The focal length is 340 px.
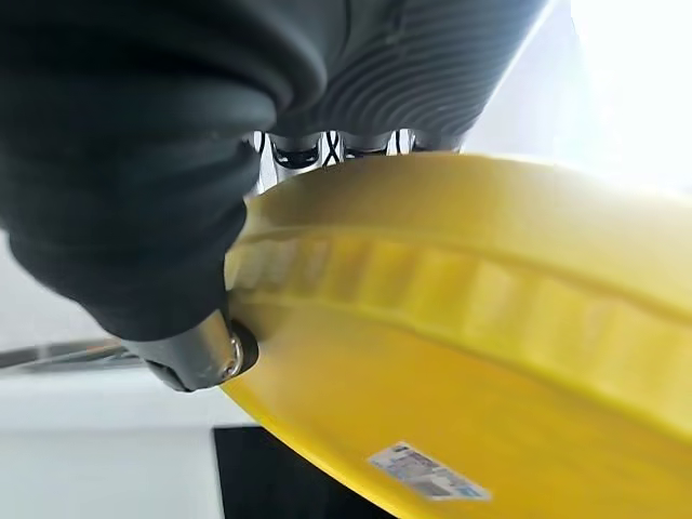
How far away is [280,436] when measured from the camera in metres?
0.19

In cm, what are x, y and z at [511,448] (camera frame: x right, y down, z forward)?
(5.4, 5.0, 10.1)

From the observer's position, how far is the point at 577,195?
67 mm

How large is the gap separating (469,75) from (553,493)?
0.13m

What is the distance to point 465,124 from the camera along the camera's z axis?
86 millimetres

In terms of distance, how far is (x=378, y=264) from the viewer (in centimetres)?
7.8

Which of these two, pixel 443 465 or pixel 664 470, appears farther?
pixel 443 465

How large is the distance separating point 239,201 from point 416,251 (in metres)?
0.04

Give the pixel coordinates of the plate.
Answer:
[466, 347]

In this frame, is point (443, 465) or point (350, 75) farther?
point (443, 465)

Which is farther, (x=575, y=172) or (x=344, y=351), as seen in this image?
(x=344, y=351)

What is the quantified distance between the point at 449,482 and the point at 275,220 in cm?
13.4

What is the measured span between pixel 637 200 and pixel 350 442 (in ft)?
0.45

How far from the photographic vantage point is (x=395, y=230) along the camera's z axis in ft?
0.25

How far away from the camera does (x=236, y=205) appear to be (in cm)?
6.6

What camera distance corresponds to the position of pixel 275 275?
0.09 metres

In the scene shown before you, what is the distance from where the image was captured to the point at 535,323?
6.1 centimetres

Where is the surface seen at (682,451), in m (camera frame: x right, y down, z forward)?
(0.063, 0.031, 0.060)
